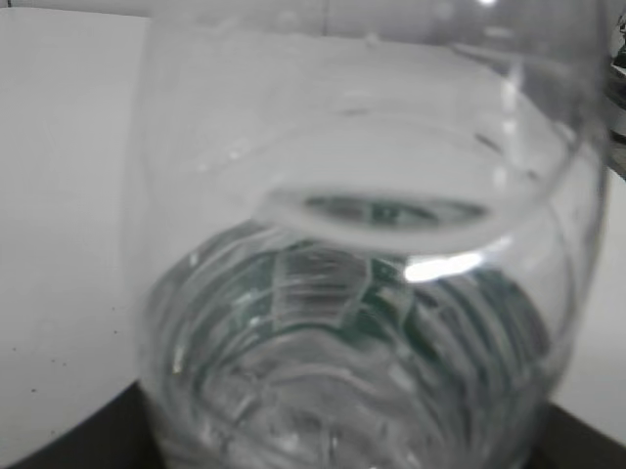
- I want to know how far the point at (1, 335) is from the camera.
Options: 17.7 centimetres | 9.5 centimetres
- 17.7 centimetres
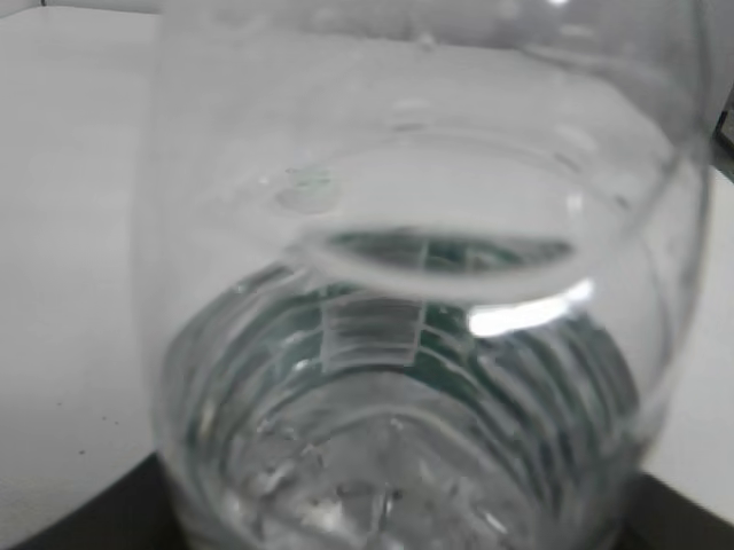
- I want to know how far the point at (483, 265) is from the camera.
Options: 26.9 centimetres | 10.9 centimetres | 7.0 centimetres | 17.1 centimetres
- 26.9 centimetres
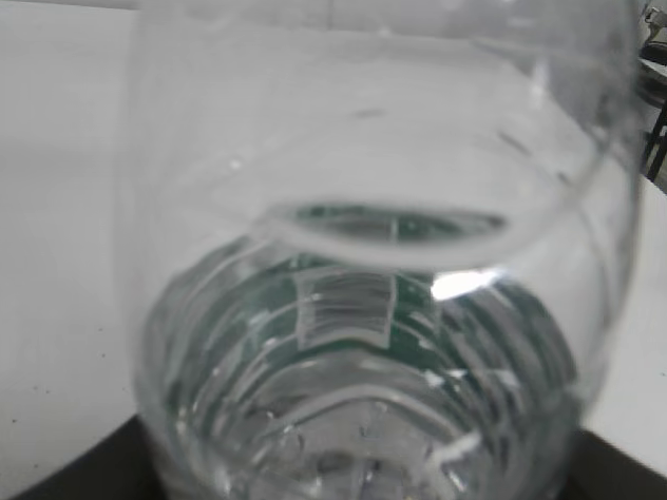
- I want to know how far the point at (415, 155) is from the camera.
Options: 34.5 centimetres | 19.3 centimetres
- 34.5 centimetres
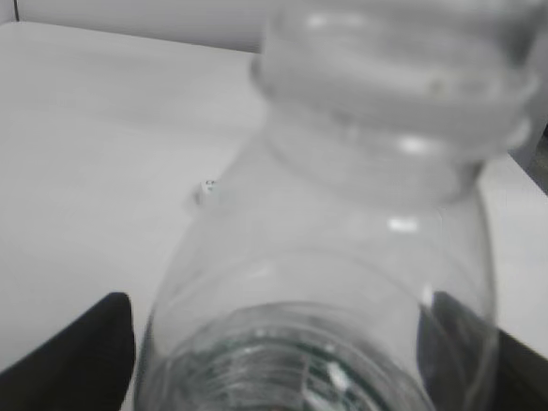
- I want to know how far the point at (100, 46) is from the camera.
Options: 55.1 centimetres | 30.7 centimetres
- 55.1 centimetres
